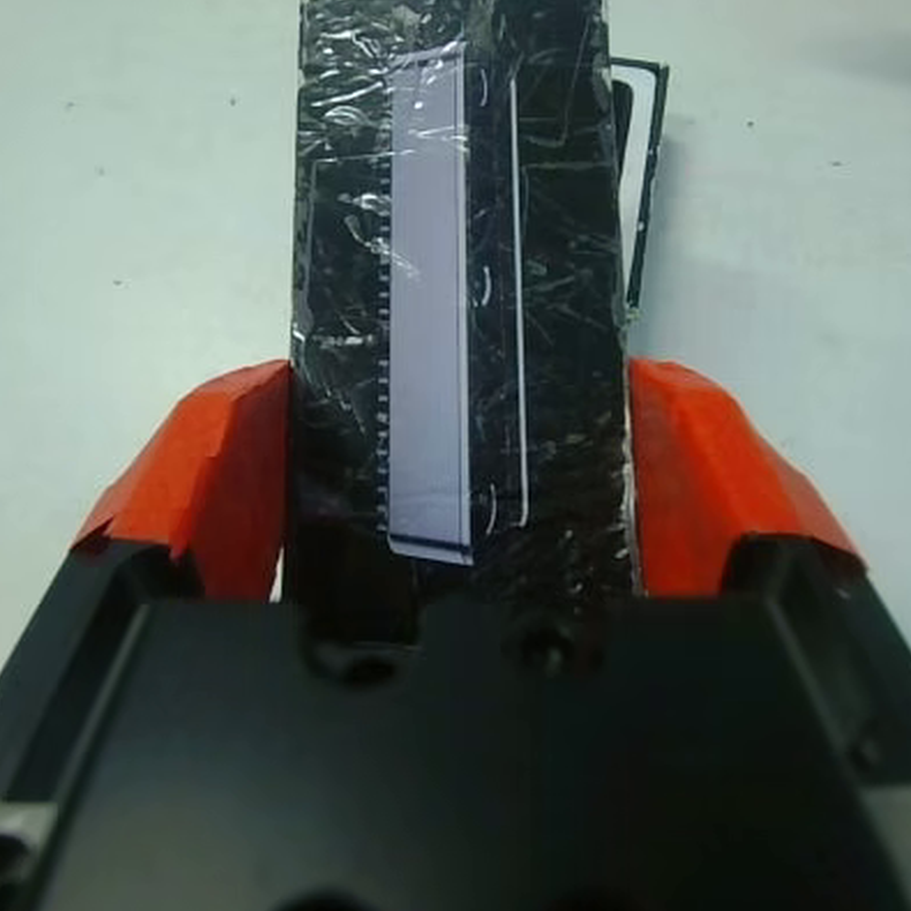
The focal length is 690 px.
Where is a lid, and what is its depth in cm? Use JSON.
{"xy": [457, 307], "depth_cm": 12.0}
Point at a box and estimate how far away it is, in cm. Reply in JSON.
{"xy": [640, 144], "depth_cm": 21.0}
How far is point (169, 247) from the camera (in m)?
0.213
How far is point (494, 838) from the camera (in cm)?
4.4
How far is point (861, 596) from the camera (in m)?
0.073
